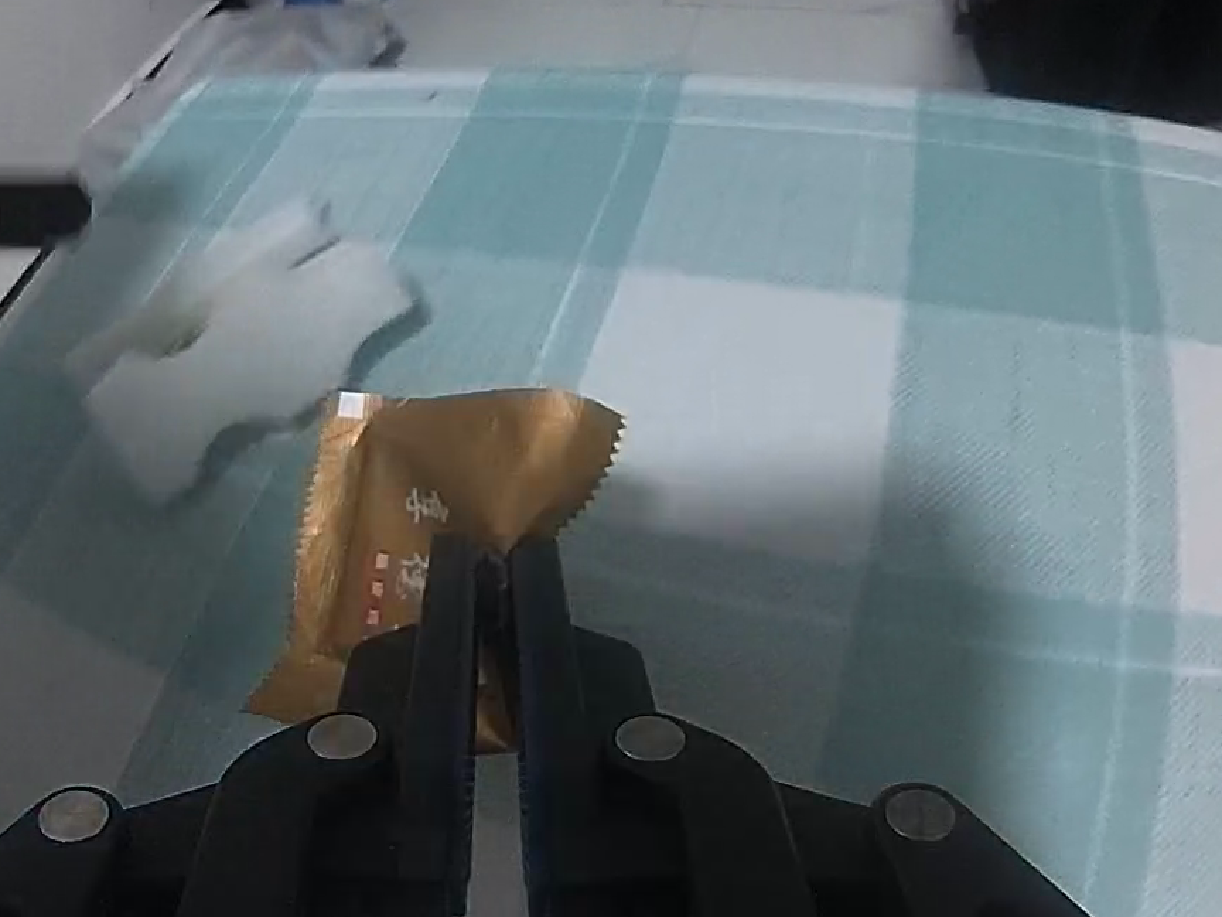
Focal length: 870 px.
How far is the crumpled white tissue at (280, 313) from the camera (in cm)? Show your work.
Actual size ≈ 8.6 cm
Opposite edges: (99, 435), (379, 248)
Size in pixels = √((379 − 99)² + (435 − 248)²) = 337 px
Distance from the camera = focal length × actual size ÷ size in pixels = 870 × 8.6 ÷ 337 = 22.2 cm
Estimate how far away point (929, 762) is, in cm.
12.6
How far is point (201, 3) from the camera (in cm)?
120.9
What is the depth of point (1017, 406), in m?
0.162
